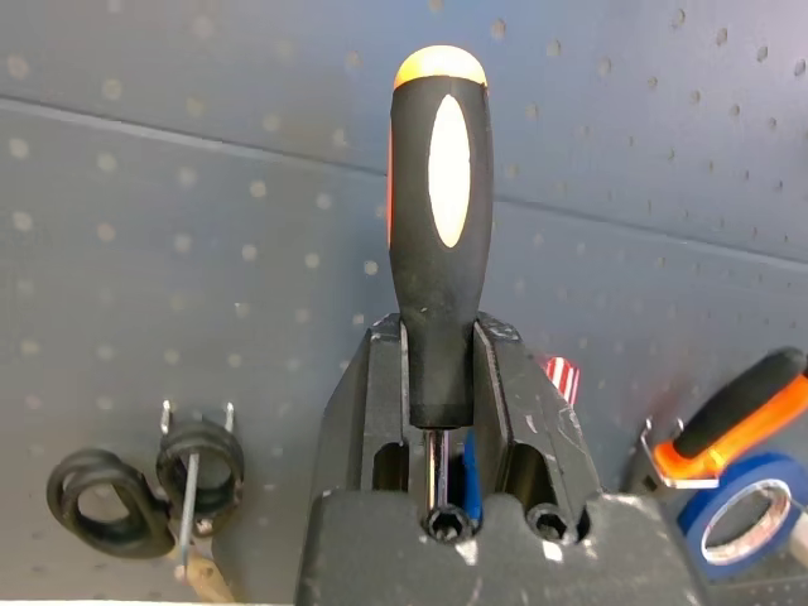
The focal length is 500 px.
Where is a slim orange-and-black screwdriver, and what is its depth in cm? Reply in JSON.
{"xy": [437, 240], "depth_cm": 11.0}
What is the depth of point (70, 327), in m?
0.19
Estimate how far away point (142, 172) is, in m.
0.17
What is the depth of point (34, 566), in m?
0.23
